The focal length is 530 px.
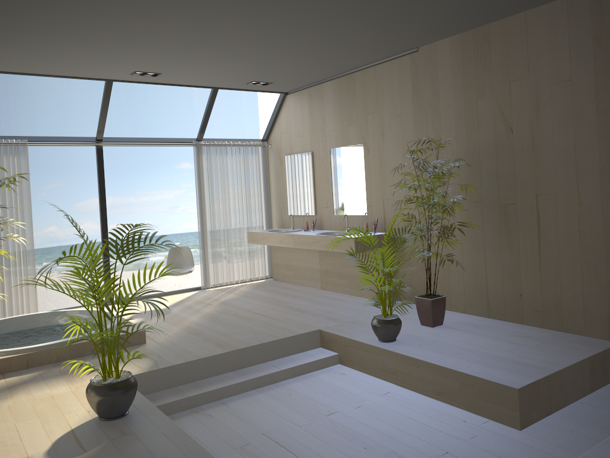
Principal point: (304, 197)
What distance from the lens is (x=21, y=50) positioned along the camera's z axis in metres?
4.88

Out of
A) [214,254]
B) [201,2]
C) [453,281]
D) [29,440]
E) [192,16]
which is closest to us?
[29,440]

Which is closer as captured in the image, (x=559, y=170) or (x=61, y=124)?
(x=559, y=170)

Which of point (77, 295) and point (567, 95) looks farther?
point (567, 95)

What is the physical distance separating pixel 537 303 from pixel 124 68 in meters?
4.76

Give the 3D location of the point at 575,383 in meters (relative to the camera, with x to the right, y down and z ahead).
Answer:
(1.89, 1.30, 3.68)

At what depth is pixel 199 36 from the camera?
4.75 m

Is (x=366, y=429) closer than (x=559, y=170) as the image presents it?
Yes

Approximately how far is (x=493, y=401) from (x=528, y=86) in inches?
105

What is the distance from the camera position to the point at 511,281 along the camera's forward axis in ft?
15.8

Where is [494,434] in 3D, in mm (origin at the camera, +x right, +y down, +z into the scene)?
(1173, 1469, 3269)

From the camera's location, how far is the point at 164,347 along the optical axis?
466cm

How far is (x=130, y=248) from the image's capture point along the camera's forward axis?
11.0ft

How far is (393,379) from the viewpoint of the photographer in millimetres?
4197

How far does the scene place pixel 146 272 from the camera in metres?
17.0

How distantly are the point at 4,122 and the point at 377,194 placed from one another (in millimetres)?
13200

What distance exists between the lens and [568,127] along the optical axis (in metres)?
4.31

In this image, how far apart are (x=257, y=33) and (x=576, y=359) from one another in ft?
12.1

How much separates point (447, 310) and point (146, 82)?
438 cm

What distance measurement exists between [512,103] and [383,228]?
209 centimetres

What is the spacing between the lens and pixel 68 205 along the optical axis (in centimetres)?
1604

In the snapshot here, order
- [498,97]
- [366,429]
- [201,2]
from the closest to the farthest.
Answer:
1. [366,429]
2. [201,2]
3. [498,97]

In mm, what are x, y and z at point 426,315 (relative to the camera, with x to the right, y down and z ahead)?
(1113, 1086, 4842)
